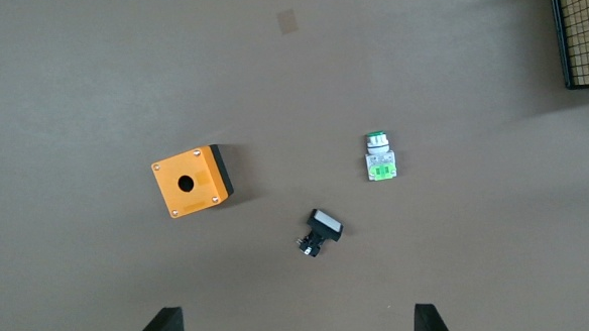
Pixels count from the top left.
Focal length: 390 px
1. the green-tipped switch at column 380, row 157 less than 0.2 m from the end effector fingertips
nope
